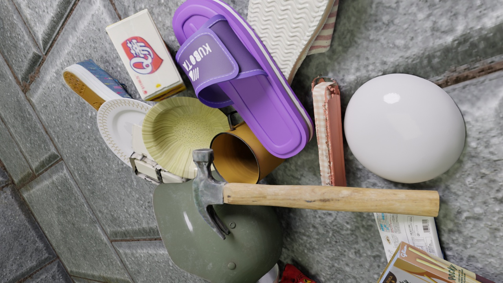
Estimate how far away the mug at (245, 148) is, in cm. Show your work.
Edge pixels: (227, 115), (278, 166)
Real span: about 11.8 cm
Apparent span = sqrt((278 - 227)^2 + (166 - 115)^2) = 72 px
Focal length: about 360 px
Distance = focal length * real span / apparent span = 360 * 11.8 / 72 = 59.0 cm
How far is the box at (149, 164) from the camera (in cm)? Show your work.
Edge pixels: (132, 125), (184, 182)
Real span: about 16.7 cm
Apparent span = sqrt((184 - 132)^2 + (182 - 125)^2) = 77 px
Distance = focal length * real span / apparent span = 360 * 16.7 / 77 = 78.1 cm
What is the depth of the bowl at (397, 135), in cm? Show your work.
Edge pixels: (344, 129), (465, 129)
Real span: about 15.2 cm
Apparent span = 465 - 344 = 121 px
Distance = focal length * real span / apparent span = 360 * 15.2 / 121 = 45.2 cm
